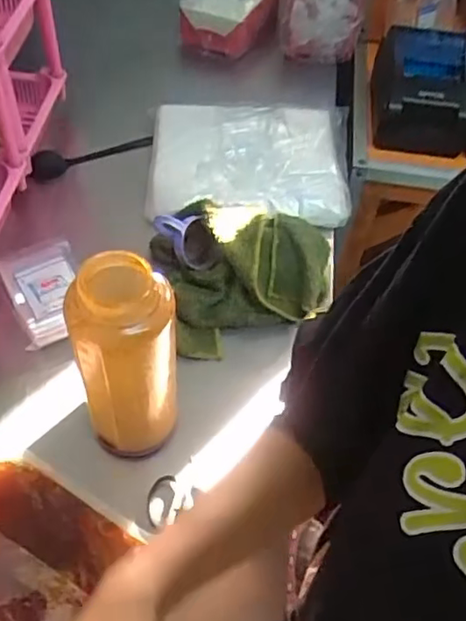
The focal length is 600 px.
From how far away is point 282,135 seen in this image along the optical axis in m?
0.833

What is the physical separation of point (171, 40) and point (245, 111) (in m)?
0.277

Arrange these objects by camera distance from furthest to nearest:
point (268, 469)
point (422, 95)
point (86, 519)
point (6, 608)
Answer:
point (422, 95) → point (86, 519) → point (6, 608) → point (268, 469)

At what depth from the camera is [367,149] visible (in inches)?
34.36

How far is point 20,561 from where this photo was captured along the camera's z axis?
1.595 ft

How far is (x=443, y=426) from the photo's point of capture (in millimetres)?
267

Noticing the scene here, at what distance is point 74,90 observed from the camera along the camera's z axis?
3.386 feet

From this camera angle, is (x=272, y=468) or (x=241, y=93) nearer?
(x=272, y=468)

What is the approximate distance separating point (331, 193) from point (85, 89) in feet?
1.663

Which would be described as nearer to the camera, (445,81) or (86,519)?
(86,519)

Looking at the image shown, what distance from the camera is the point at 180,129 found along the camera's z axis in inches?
32.19

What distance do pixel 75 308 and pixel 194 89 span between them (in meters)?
0.704

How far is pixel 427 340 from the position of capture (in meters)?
0.297

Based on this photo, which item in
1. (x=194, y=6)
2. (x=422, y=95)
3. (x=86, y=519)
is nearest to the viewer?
(x=86, y=519)

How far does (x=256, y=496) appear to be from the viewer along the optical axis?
36.1 centimetres

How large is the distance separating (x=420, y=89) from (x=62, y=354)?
0.612 m

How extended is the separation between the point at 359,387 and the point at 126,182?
0.581 m

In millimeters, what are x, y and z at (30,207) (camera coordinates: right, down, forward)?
(-262, -133, 766)

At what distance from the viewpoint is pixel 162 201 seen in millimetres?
755

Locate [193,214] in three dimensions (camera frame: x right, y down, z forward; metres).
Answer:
(-0.045, -0.107, 0.672)

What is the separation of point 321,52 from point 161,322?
726 mm

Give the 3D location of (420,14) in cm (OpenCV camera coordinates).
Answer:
(29.0, -46.1, 96.8)

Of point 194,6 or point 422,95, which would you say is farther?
point 194,6
